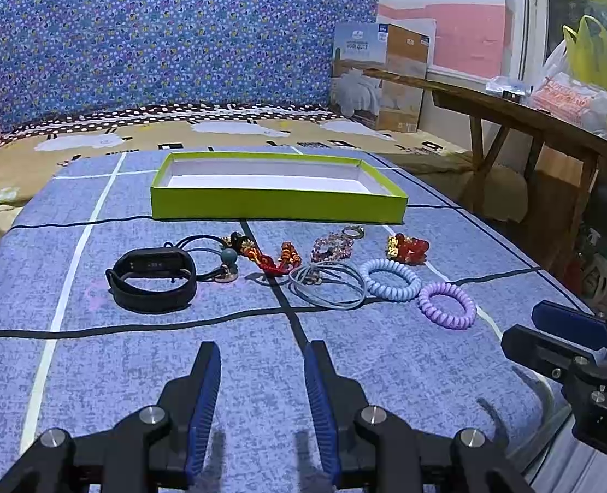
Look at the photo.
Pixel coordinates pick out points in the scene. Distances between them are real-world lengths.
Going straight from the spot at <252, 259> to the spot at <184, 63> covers 1.42 m.
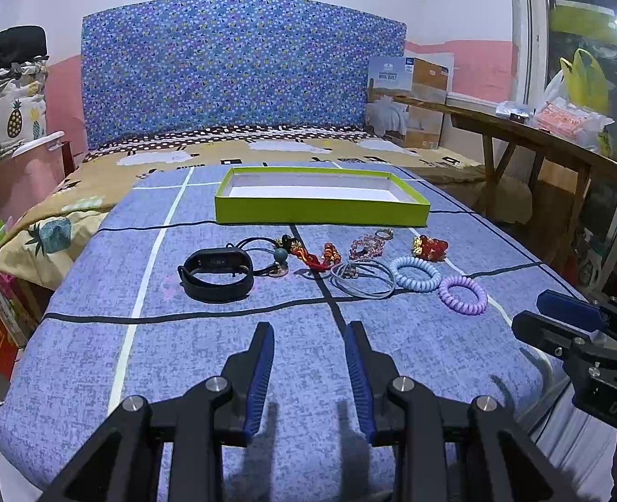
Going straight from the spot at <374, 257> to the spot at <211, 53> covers 1.48 m.
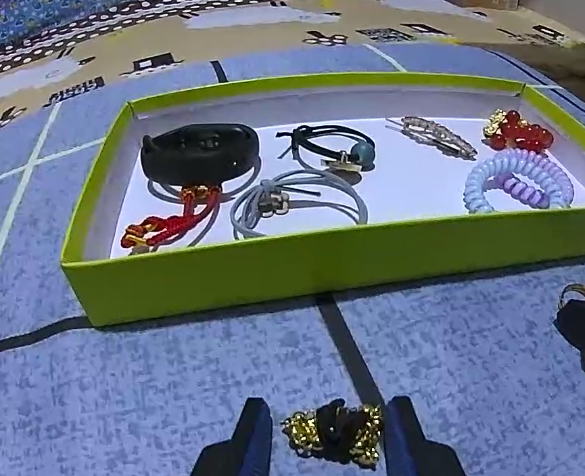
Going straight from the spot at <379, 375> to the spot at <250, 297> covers 0.05 m.
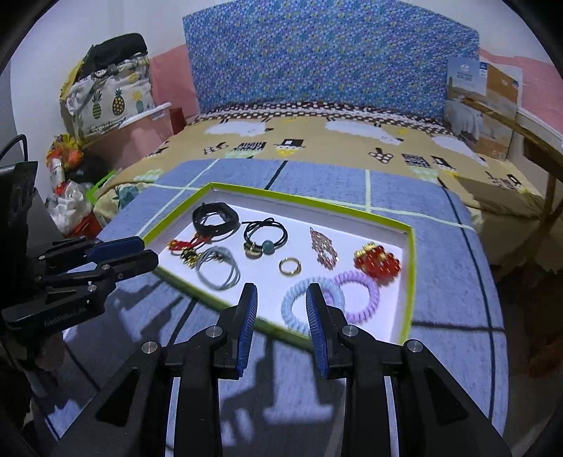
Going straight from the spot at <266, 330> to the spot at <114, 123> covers 1.13 m.
